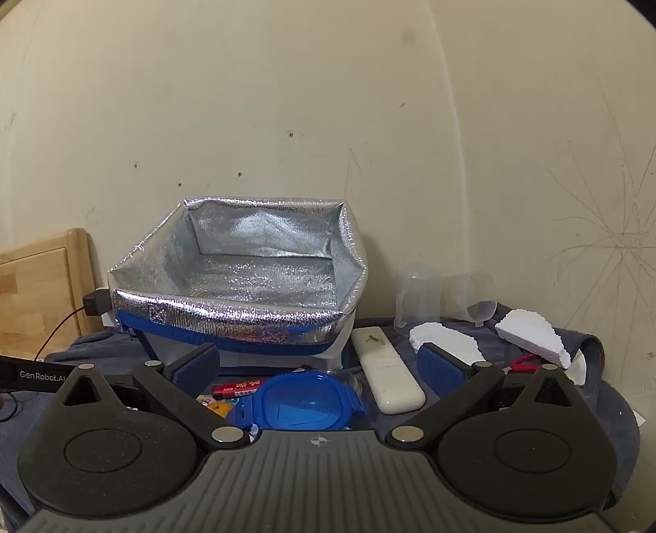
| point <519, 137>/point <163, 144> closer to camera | point <519, 137> |
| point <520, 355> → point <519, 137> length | 29.5 centimeters |
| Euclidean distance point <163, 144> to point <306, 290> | 39.6 centimeters |
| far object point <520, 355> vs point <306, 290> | point <306, 290> |
